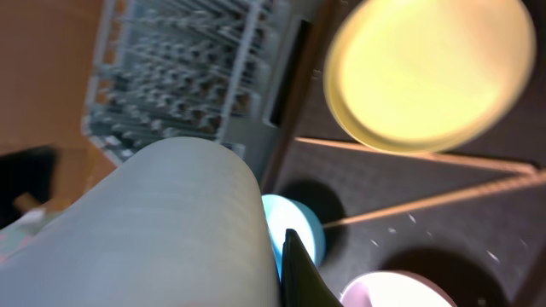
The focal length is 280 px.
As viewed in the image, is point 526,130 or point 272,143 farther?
point 272,143

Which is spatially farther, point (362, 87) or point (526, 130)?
point (362, 87)

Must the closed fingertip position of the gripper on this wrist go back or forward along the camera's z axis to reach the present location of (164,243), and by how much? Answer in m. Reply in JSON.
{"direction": "back", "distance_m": 0.038}

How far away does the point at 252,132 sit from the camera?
373mm

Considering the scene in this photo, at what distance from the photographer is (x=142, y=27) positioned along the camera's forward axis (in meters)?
0.65

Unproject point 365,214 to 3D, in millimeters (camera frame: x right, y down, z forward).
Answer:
(109, 71, 317)

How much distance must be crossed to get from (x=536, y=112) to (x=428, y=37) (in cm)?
11.6

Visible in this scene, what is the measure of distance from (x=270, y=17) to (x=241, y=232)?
0.32 metres

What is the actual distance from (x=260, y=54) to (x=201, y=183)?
0.29 metres

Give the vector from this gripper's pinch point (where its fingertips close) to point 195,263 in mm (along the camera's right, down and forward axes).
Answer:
(-15, -13, -40)

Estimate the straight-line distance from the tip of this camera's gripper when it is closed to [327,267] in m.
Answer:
0.28

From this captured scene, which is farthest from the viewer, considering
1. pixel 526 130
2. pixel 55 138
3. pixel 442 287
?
pixel 55 138

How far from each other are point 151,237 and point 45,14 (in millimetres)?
902

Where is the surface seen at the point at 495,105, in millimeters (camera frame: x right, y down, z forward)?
(197, -41, 240)

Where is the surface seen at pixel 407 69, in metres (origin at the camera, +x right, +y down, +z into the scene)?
(0.147, -0.089, 0.295)

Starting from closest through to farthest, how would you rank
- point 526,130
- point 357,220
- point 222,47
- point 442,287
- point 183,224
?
point 183,224
point 526,130
point 442,287
point 357,220
point 222,47

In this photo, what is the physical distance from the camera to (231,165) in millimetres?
100

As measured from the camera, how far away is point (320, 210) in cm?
35.4

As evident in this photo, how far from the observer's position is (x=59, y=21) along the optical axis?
707 mm

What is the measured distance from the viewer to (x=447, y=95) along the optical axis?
269 millimetres

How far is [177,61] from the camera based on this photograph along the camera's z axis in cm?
55.4

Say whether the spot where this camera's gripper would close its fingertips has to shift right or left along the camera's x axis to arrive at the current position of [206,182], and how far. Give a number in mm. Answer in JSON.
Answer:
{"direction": "left", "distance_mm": 19}

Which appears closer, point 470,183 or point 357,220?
point 470,183

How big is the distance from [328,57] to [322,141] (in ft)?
0.34

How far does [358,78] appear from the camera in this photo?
0.33m

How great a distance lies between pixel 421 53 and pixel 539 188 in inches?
6.28

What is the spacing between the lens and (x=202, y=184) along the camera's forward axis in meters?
0.08
